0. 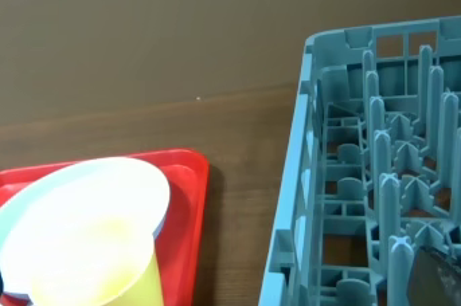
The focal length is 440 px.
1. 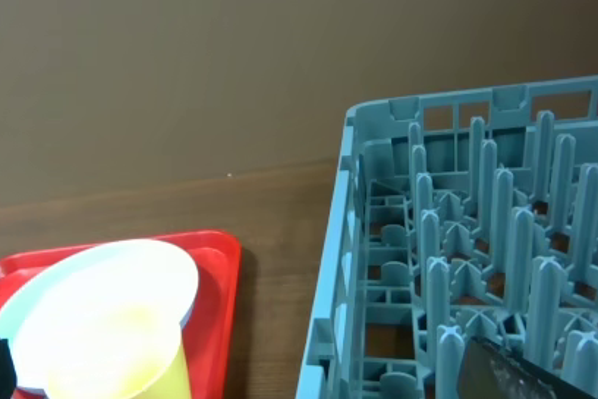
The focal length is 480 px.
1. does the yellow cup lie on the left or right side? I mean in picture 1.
Left
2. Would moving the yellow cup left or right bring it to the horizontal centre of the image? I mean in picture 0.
Right
